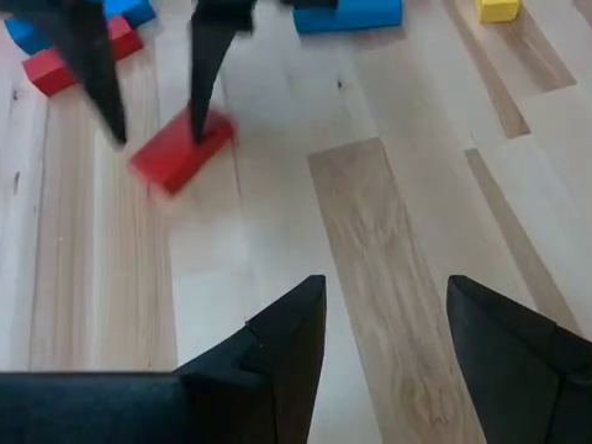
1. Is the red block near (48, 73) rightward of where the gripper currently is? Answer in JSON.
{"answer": false}
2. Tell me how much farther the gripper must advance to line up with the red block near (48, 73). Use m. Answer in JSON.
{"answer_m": 0.191}
